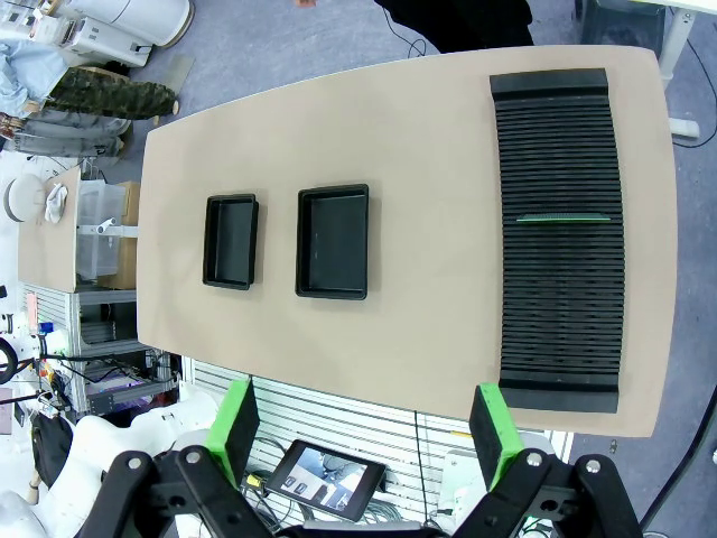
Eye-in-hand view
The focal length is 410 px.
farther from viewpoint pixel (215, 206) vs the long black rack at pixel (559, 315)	pixel (215, 206)
